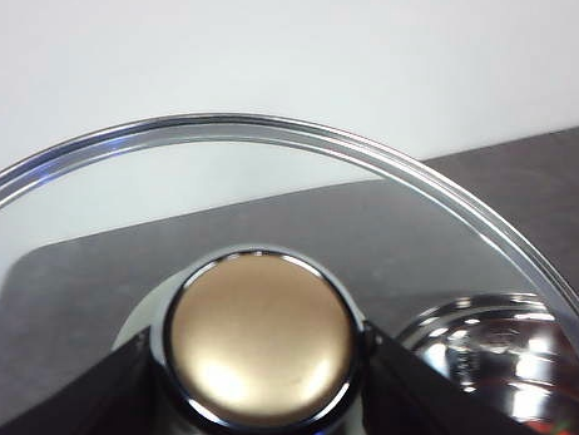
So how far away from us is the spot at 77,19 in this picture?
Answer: ~69.9 cm.
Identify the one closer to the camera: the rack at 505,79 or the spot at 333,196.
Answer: I can't tell, because I don't see any rack.
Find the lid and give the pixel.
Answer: 224,138
